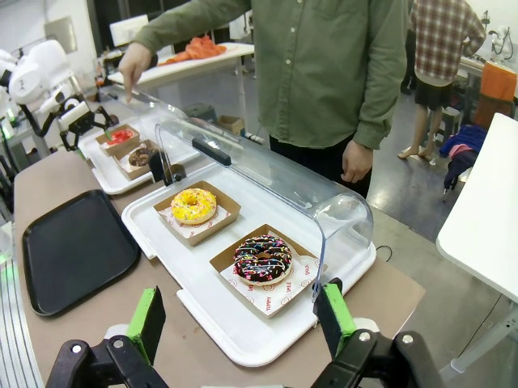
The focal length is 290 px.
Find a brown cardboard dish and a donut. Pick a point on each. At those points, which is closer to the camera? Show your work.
Brown cardboard dish: at (229, 205), depth ≈ 59.4 cm
Donut: at (263, 258), depth ≈ 45.6 cm
Comparison: 45.6 < 59.4
Answer: donut
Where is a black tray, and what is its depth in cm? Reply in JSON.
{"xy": [79, 246], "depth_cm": 55.4}
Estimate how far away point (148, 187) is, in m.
0.703
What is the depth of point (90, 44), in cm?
425.2
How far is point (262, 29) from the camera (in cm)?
66.6
